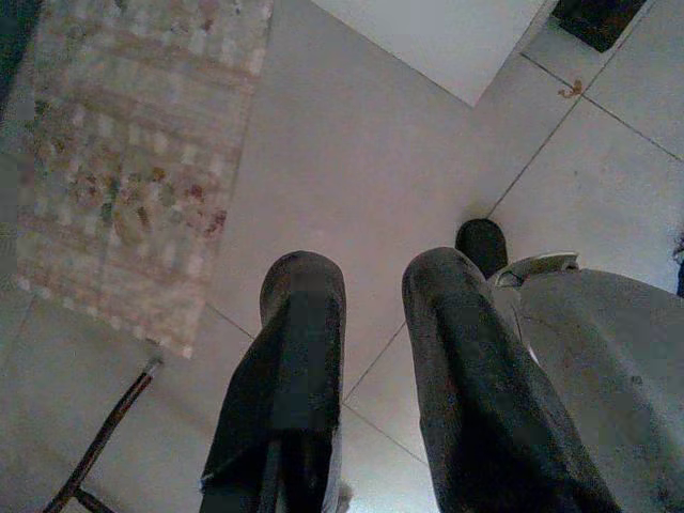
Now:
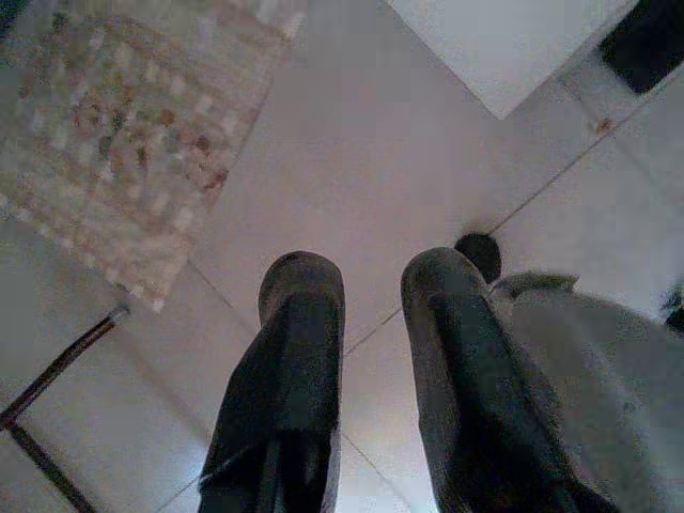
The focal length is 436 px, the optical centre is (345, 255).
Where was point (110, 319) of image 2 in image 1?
[146, 373]
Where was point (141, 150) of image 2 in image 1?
[141, 209]
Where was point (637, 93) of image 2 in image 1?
[600, 50]
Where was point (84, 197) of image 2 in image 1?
[98, 264]
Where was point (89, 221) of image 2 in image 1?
[107, 286]
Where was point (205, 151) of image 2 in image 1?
[200, 197]
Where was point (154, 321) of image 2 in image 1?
[187, 367]
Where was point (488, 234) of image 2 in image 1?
[487, 217]
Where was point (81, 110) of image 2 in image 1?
[78, 185]
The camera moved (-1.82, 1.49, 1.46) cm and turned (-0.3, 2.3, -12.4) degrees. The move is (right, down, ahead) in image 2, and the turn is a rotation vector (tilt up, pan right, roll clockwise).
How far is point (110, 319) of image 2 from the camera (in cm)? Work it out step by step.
Match in image 1: (146, 373)
Lens distortion: small
With the camera's turn undone = (146, 373) rotated by (0.3, -2.3, 12.4) degrees = (104, 325)
Shift in x = 104 - 110 = -6 px, too small to triangulate
Depth by eye: about 74.4 cm
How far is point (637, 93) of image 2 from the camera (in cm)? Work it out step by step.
Match in image 1: (600, 50)
Lens distortion: small
With the camera's turn undone = (600, 50) rotated by (0.3, -2.3, 12.4) degrees = (615, 109)
Shift in x = 615 - 637 = -22 px
Pixels from centre = 615 - 345 = 270 px
Depth = (focal length * move right - pixels from centre * move ahead) / shift = (436 * (-1.82) - 270 * 1.46) / (-22) = (-793.52 - 394.2) / (-22) = -1187.72 / (-22) = 54.0 cm
